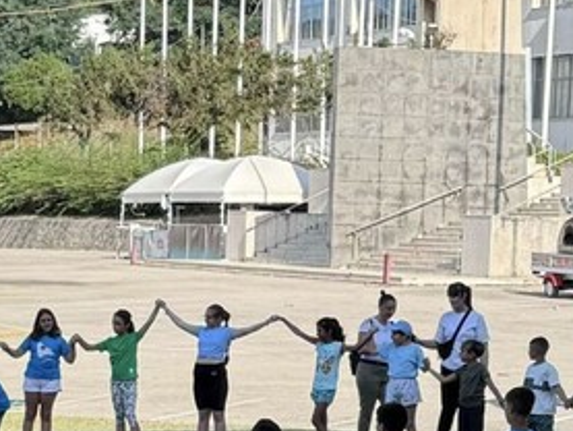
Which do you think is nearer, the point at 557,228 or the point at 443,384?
the point at 443,384

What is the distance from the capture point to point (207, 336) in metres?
16.5

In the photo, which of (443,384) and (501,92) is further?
(501,92)

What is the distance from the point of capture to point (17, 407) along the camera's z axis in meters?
21.9

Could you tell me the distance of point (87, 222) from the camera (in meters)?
65.4

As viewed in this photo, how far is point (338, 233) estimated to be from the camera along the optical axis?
49.6 meters

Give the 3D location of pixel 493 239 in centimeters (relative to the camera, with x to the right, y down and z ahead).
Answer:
(571, 66, 4538)

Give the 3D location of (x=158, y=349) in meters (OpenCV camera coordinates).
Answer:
(-2.22, 2.31, 28.51)

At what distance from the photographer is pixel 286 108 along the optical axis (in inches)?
2608

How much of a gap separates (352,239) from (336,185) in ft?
5.61

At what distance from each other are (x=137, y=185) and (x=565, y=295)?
24.4m

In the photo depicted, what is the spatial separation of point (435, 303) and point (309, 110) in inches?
1206

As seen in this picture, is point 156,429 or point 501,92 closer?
point 156,429

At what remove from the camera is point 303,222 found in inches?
2092

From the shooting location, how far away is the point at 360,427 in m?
16.7

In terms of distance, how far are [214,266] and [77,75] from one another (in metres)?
30.0

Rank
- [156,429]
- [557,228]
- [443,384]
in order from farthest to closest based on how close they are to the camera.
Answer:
[557,228], [156,429], [443,384]

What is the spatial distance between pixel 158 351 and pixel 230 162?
2930 cm

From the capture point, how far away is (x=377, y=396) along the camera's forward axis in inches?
653

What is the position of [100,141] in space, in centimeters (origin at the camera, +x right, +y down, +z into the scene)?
(-814, -320, 7242)

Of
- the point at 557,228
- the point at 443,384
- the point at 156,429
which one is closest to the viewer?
the point at 443,384

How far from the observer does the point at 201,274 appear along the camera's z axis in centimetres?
4868

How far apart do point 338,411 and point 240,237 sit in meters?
33.0
